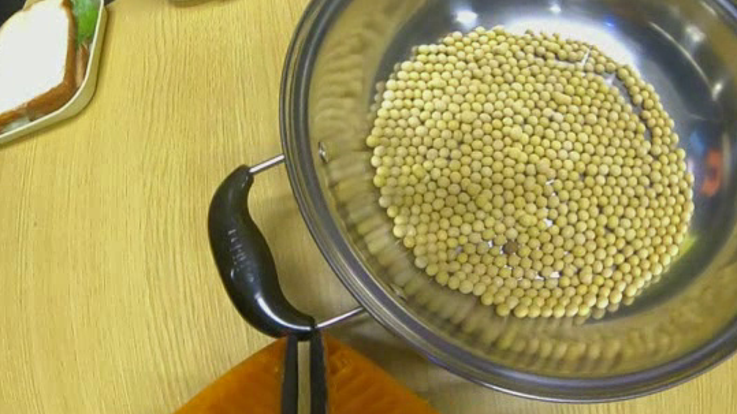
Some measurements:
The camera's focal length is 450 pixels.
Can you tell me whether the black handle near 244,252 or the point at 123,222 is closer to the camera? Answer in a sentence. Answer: Of the two, the black handle near 244,252 and the point at 123,222, the one nearest the camera is the black handle near 244,252.
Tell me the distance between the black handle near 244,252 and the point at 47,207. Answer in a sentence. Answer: The segment joining the black handle near 244,252 and the point at 47,207 has a length of 210 millimetres.
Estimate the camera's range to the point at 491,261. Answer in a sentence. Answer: The point at 491,261 appears at a camera distance of 210 millimetres.
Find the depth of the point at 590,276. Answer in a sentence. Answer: From the viewpoint of this photo, the point at 590,276 is 200 millimetres away.
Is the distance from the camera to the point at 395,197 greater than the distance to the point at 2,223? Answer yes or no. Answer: No.
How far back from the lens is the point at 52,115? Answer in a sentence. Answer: The camera sees the point at 52,115 at a depth of 260 millimetres.
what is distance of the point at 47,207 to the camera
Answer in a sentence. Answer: The range from the camera to the point at 47,207 is 259 millimetres.
